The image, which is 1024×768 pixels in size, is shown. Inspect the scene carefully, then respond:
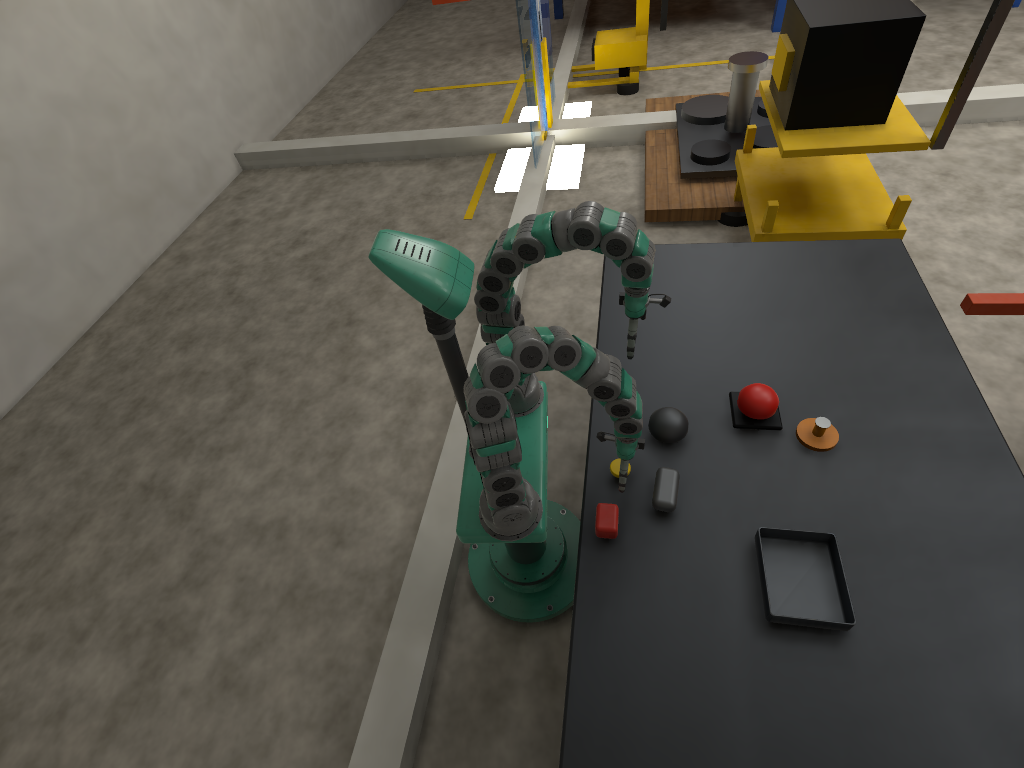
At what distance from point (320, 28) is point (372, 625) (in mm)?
7411

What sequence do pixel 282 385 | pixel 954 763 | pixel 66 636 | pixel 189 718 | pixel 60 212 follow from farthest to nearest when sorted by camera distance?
pixel 60 212 → pixel 282 385 → pixel 66 636 → pixel 189 718 → pixel 954 763

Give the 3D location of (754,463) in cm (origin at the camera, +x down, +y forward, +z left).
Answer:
(23.0, 151.1, -70.1)

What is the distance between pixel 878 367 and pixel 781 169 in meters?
2.030

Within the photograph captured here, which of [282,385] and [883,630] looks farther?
[282,385]

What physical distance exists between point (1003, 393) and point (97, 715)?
13.965ft

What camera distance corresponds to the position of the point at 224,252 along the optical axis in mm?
4411

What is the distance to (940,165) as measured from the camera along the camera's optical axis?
12.327 feet

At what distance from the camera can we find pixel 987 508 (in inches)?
52.59

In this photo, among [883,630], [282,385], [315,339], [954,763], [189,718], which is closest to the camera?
[954,763]

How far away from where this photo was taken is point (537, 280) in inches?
140.24

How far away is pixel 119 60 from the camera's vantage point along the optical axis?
4.123 metres

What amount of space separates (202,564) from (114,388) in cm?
170.5

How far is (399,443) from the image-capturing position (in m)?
2.820

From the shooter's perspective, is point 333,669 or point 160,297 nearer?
point 333,669

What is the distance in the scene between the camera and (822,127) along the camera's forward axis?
259.6 centimetres

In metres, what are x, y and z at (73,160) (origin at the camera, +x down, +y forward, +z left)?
(-1.629, 3.810, 3.196)

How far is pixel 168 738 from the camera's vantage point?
6.687ft

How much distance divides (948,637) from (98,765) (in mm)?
2848

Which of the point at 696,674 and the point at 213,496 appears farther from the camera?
the point at 213,496

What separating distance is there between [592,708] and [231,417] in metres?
2.749

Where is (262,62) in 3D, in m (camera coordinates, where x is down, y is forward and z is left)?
(-3.502, 5.694, 2.717)

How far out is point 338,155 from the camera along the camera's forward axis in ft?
16.895
